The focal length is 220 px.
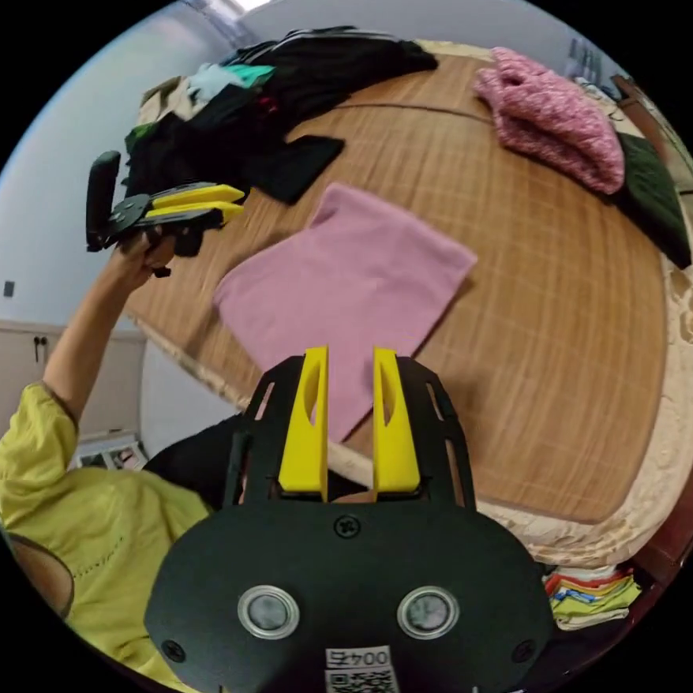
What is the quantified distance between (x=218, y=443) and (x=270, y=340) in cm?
32.4

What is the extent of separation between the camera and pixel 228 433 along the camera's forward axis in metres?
0.497

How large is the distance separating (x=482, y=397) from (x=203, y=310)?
736 mm

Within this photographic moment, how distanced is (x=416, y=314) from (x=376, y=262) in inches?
4.87

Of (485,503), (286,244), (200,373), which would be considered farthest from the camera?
(200,373)

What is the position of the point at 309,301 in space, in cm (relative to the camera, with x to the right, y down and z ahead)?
(-7.5, -9.1, 43.3)

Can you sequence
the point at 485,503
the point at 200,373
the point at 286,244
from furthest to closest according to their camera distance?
the point at 200,373 > the point at 286,244 > the point at 485,503

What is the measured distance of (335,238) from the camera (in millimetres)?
425

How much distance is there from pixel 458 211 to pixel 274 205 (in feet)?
1.553

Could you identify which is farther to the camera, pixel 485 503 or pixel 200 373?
pixel 200 373

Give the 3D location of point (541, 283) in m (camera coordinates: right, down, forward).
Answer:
(0.371, -0.126, 0.315)

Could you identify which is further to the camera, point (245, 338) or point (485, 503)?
point (245, 338)

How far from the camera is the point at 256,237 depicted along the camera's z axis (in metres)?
0.537

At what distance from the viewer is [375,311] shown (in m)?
0.390

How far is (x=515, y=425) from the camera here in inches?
12.25

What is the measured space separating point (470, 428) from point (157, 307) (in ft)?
3.536

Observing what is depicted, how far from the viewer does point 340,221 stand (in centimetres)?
42.2

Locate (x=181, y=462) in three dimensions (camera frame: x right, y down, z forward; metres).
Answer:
(-0.451, 0.308, 0.447)

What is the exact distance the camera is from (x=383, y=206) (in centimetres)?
36.7

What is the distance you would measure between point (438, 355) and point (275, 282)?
370 millimetres

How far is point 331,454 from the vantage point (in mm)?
417

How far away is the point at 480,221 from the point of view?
14.23 inches

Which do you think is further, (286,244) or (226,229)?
(226,229)
